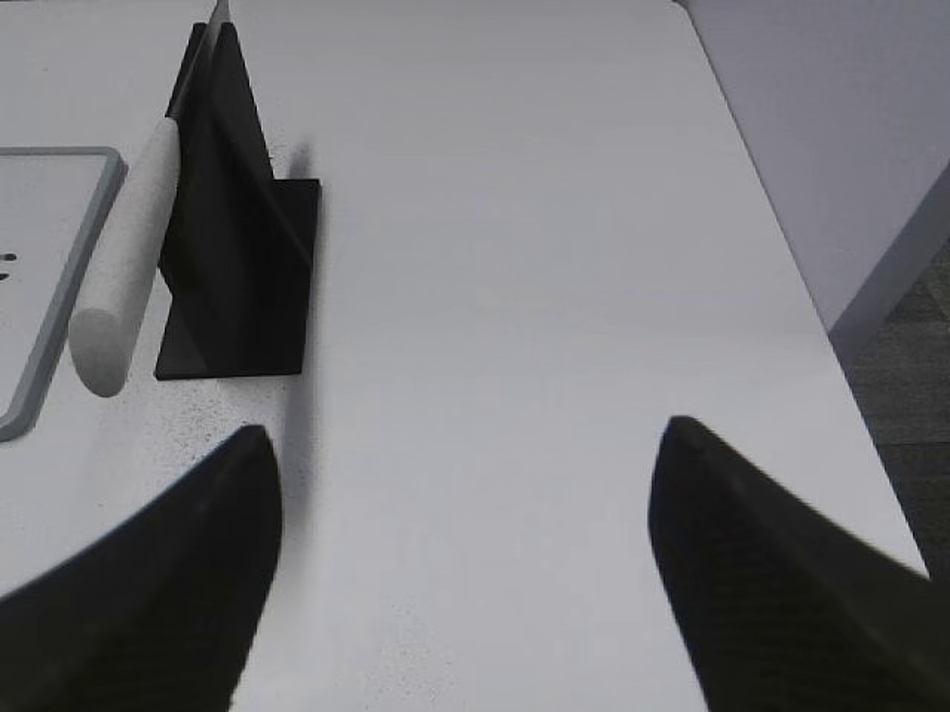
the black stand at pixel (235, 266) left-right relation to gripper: left
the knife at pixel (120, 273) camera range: 25.1 cm
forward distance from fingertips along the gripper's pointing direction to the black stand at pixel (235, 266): 25.9 cm
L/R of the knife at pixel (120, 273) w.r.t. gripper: left
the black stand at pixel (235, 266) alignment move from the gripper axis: left 11.7 cm, down 5.3 cm
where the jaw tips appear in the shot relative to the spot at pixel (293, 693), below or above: above
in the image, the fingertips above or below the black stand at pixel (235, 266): below
